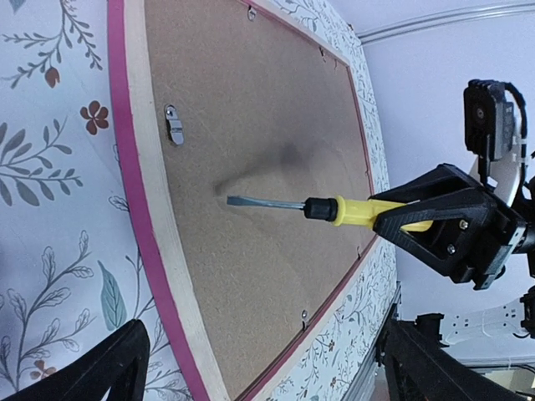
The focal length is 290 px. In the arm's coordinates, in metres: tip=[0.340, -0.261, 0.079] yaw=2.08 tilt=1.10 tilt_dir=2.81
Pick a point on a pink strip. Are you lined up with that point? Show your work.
Pink strip: pixel (132, 179)
Where the gripper would land if lowered vertically: (157, 311)
Error right in the image ≈ -0.018 m
Error up in the image ≈ 0.066 m
Image right, in the arm's axes = (cos(yaw), sin(yaw)) = (cos(2.08), sin(2.08)) = (-0.487, 0.873)
Image up, in the arm's axes = (-sin(yaw), cos(yaw)) = (-0.873, -0.487)
Move = error right × image right + error up × image up = -0.018 × (-0.487, 0.873) + 0.066 × (-0.873, -0.487) = (-0.049, -0.048) m
Target = tip + move = (0.340, -0.261) + (-0.049, -0.048) = (0.291, -0.309) m
Length of the move = √((-0.049)² + (-0.048)²) = 0.069 m
Lined up (within 0.02 m)? 0.069 ≥ 0.02, so no
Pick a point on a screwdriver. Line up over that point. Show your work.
Screwdriver: pixel (340, 210)
Where the gripper would land if lowered vertically: (157, 311)
Error right in the image ≈ 0.081 m
Error up in the image ≈ 0.058 m
Image right, in the arm's axes = (cos(yaw), sin(yaw)) = (cos(2.08), sin(2.08)) = (-0.487, 0.873)
Image up, in the arm's axes = (-sin(yaw), cos(yaw)) = (-0.873, -0.487)
Move = error right × image right + error up × image up = 0.081 × (-0.487, 0.873) + 0.058 × (-0.873, -0.487) = (-0.090, 0.042) m
Target = tip + move = (0.340, -0.261) + (-0.090, 0.042) = (0.250, -0.219) m
Length of the move = √((-0.090)² + 0.042²) = 0.099 m
Lined up before moving (within 0.02 m)? 0.099 ≥ 0.02, so no
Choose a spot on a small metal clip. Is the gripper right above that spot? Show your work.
Small metal clip: pixel (171, 114)
Where the gripper would land if lowered vertically: (157, 311)
Error right in the image ≈ -0.001 m
Error up in the image ≈ 0.106 m
Image right, in the arm's axes = (cos(yaw), sin(yaw)) = (cos(2.08), sin(2.08)) = (-0.487, 0.873)
Image up, in the arm's axes = (-sin(yaw), cos(yaw)) = (-0.873, -0.487)
Move = error right × image right + error up × image up = -0.001 × (-0.487, 0.873) + 0.106 × (-0.873, -0.487) = (-0.092, -0.052) m
Target = tip + move = (0.340, -0.261) + (-0.092, -0.052) = (0.248, -0.313) m
Length of the move = √((-0.092)² + (-0.052)²) = 0.106 m
Lined up (within 0.02 m)? 0.106 ≥ 0.02, so no
